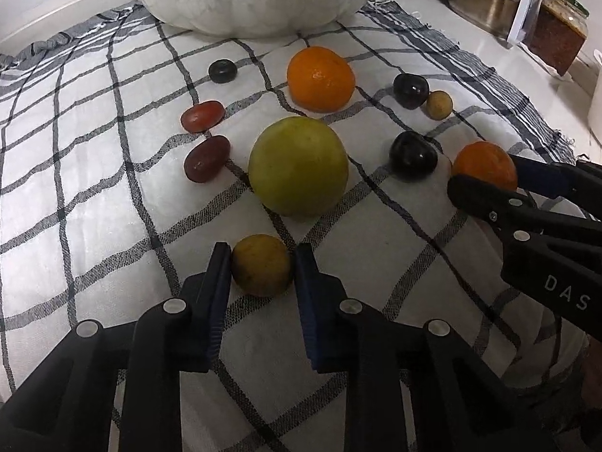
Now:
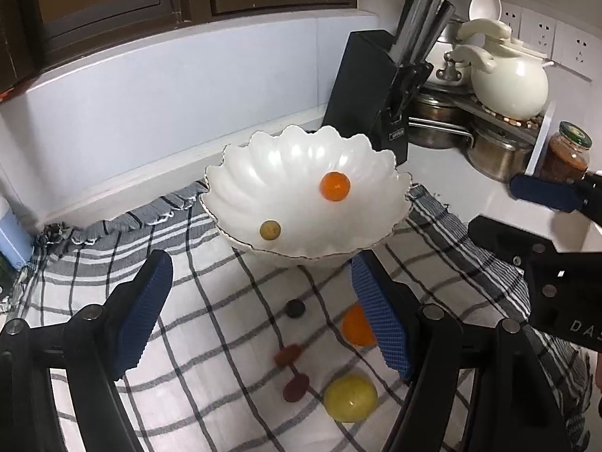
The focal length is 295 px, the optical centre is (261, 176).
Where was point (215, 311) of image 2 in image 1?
[122, 87]
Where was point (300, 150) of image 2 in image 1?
out of view
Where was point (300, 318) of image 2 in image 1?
[229, 83]
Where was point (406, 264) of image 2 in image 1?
[379, 51]
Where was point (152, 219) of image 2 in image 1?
[82, 33]
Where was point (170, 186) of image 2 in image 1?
[109, 4]
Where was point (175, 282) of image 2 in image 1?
[86, 72]
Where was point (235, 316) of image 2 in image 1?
[144, 86]
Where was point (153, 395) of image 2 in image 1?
[20, 193]
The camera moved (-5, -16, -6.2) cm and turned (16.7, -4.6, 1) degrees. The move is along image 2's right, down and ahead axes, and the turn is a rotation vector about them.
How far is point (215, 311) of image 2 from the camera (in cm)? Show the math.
Match in image 1: (122, 87)
Lens distortion: too large to triangulate
Estimated depth: about 30.8 cm
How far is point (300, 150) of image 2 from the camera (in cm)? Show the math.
Match in image 1: out of view, so can't triangulate
Estimated depth: about 49.8 cm
